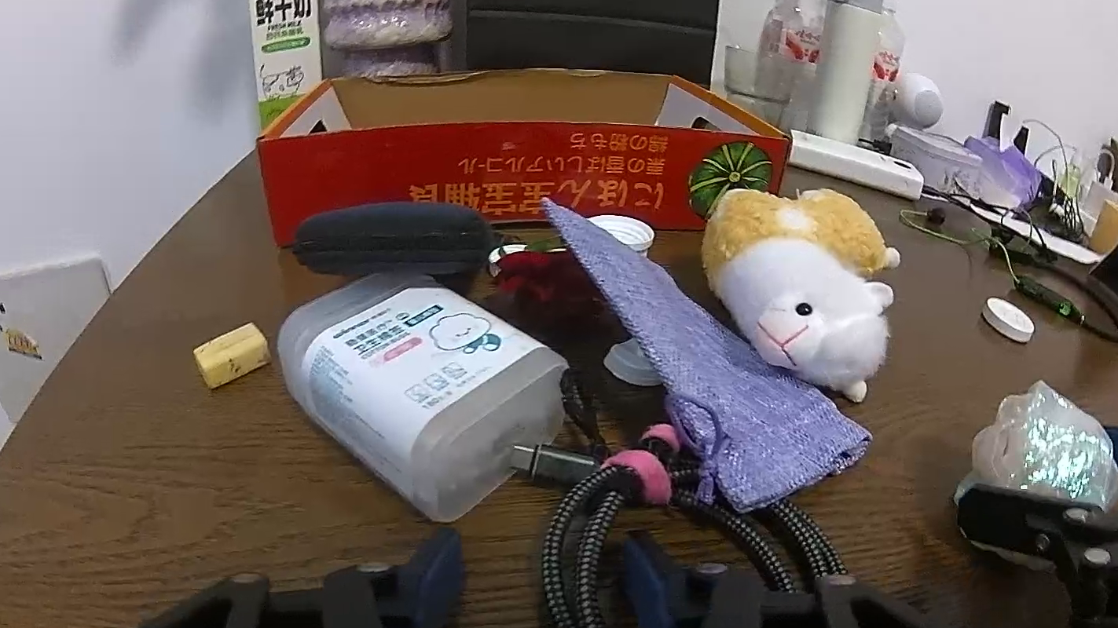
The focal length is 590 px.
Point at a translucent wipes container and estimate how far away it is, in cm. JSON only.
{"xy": [430, 388], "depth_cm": 16.7}
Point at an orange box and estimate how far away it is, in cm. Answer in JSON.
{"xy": [652, 147], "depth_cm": 32.3}
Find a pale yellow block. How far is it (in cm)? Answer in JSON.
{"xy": [242, 350], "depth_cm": 23.1}
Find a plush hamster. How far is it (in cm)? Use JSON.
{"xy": [787, 264], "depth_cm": 23.1}
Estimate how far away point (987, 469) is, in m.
0.165
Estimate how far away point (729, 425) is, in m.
0.180
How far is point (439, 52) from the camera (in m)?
0.535
